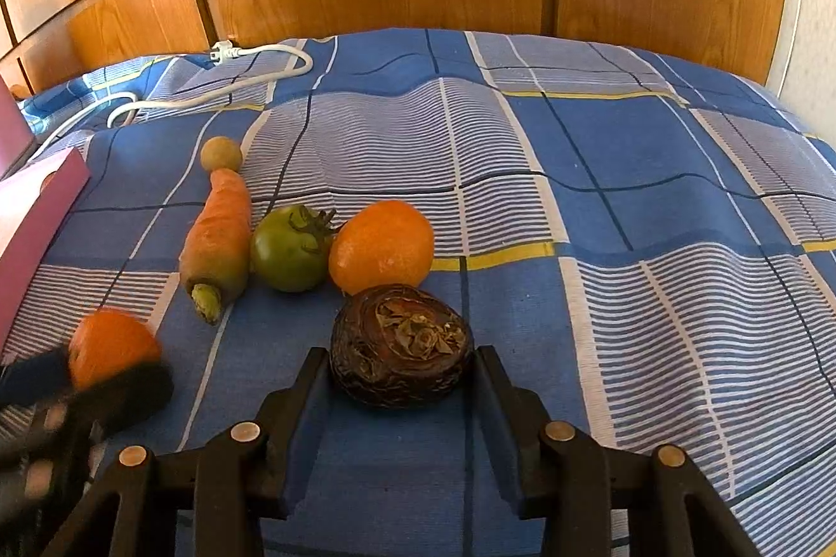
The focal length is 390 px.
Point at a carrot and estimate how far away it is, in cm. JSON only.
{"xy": [216, 247], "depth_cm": 13.4}
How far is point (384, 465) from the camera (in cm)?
9.9
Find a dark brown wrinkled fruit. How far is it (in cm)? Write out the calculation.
Location: (400, 347)
Edges: (331, 346), (471, 346)
Span in pixels = 471 − 331 = 140 px
True span ≈ 4.1 cm
Distance from the camera = focal length × true span ÷ span in pixels = 390 × 4.1 ÷ 140 = 11.4 cm
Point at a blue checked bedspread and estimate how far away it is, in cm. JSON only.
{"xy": [668, 261], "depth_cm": 13.6}
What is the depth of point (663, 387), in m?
0.10
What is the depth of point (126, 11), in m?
0.33
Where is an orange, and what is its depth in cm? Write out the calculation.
Location: (385, 243)
Edges: (330, 252), (433, 238)
Span in pixels = √((433 − 330)² + (252 − 238)²) = 104 px
True span ≈ 3.6 cm
Distance from the camera = focal length × true span ÷ span in pixels = 390 × 3.6 ÷ 104 = 13.5 cm
